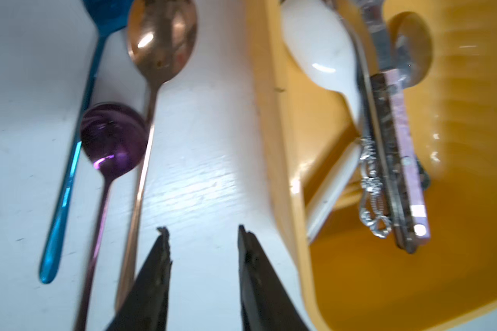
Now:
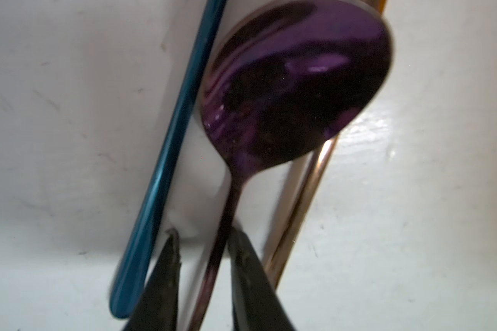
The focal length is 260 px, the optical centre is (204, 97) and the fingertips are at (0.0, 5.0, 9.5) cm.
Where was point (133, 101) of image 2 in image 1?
[50, 145]
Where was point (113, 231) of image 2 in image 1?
[40, 222]
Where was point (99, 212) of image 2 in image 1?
[30, 210]
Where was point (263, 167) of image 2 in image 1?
[120, 174]
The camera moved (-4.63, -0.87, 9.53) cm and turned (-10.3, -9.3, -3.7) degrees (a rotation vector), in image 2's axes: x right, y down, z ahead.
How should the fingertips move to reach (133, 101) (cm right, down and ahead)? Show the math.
Match in image 1: (50, 145)
Lens distortion: small
Corrected for the turn = (50, 145) rotated by (10.3, 9.3, 3.7) degrees = (103, 88)
Parallax in x = 103 − 133 = -30 px
Pixels from centre = 103 − 204 = -101 px
Depth = (focal length × move right − pixels from centre × move ahead) / parallax = (260 × (-4.63) − (-101) × 9.53) / (-30) = (-1203.8 − (-962.53)) / (-30) = -241.27 / (-30) = 8.0 cm
Right of the camera = (x − centre x) × depth / focal length = (133 − 204) × 8.0 / 260 = -2.2 cm
Down from the camera = (y − centre y) × depth / focal length = (101 − 97) × 8.0 / 260 = 0.1 cm
Offset = (right, down, depth) − fingertips = (-2.2, 0.1, 8.0) − (0.0, 5.0, 9.5) = (-2.2, -4.9, -1.5) cm
Would closing now pinch that exact spot? no
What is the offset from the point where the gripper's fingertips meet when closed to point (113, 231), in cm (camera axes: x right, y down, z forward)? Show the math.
Match in image 1: (40, 222)
Lens distortion: small
Corrected for the turn = (40, 222) rotated by (10.3, 9.3, 3.7) degrees = (96, 153)
Parallax in y = 153 − 231 = -78 px
Pixels from centre = 153 − 97 = 56 px
Depth = (focal length × move down − pixels from centre × move ahead) / parallax = (260 × (-0.87) − 56 × 9.53) / (-78) = (-226.2 − 533.68) / (-78) = -759.88 / (-78) = 9.7 cm
Right of the camera ≈ -3.4 cm
Down from the camera ≈ 4.7 cm
Offset = (right, down, depth) − fingertips = (-3.4, 4.7, 9.7) − (0.0, 5.0, 9.5) = (-3.4, -0.3, 0.2) cm
Would closing now pinch that exact spot? maybe
